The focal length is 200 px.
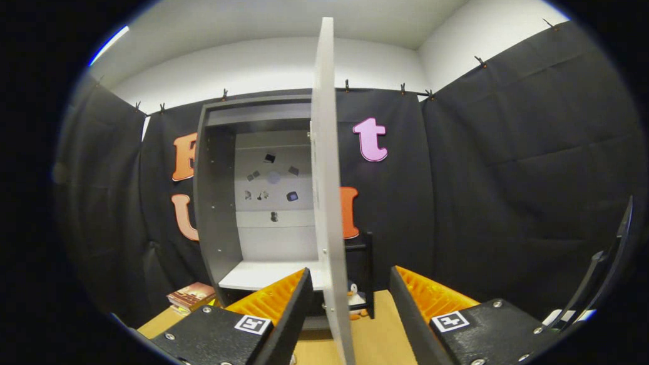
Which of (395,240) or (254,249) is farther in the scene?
(395,240)

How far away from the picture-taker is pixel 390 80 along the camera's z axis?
1279 mm

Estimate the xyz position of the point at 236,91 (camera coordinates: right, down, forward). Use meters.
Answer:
(-0.594, -0.666, 1.125)

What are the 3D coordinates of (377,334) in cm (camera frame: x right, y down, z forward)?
(16.5, 63.9, 53.4)

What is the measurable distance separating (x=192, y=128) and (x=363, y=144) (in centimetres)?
100.1

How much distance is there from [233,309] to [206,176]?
0.57 m

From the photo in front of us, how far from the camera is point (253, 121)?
543mm

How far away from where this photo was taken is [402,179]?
1032mm

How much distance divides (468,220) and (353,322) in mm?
757

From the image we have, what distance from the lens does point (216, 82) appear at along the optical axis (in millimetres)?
1121

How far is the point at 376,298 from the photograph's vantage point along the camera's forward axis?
32.36 inches

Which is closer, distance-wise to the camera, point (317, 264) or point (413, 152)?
point (317, 264)

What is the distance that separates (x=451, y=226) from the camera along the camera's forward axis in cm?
91.0

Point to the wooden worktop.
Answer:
(378,346)

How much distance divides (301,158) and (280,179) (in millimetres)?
128

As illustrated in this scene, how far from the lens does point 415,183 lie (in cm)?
102.7

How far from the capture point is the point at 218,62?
114.3cm

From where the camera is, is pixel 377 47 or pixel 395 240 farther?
pixel 377 47
